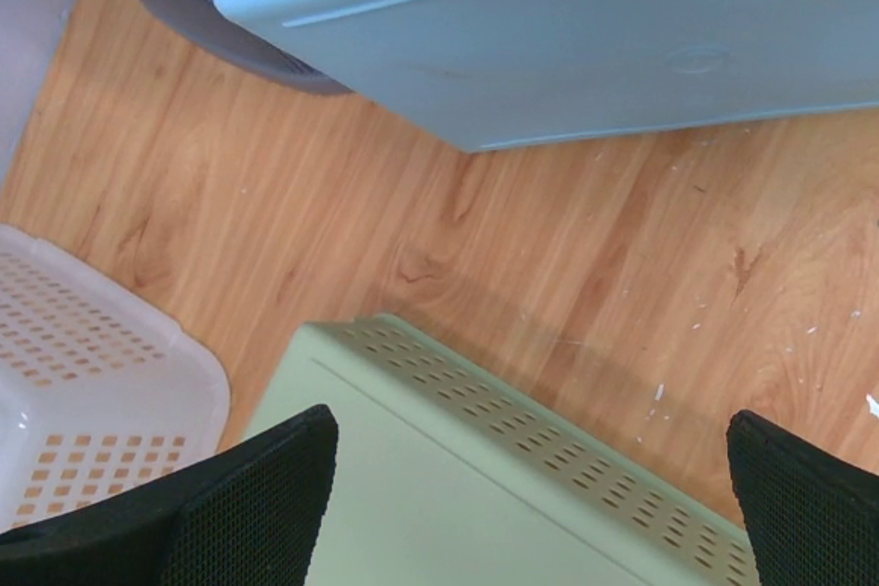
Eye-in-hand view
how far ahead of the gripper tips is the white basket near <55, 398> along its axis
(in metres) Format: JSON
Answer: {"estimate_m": 0.11}
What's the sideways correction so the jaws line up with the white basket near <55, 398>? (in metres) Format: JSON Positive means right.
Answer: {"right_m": -0.25}
